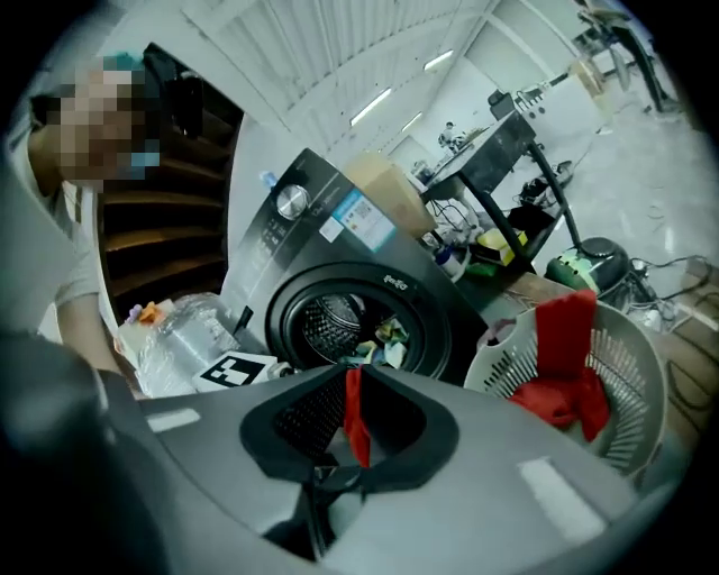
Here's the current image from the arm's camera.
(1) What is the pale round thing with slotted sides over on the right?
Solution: It is a plastic laundry basket.
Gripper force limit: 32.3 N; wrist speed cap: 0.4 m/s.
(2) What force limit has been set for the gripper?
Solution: The gripper force limit is set to 32.3 N.
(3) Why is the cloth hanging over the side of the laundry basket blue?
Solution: It's red, not blue.
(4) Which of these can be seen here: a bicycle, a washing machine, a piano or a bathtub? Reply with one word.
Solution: Washer
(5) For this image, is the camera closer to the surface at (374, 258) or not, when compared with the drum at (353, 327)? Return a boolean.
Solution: true
